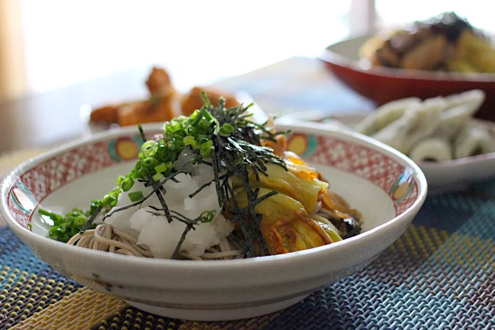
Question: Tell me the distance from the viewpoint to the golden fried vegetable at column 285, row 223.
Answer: 14.8 inches

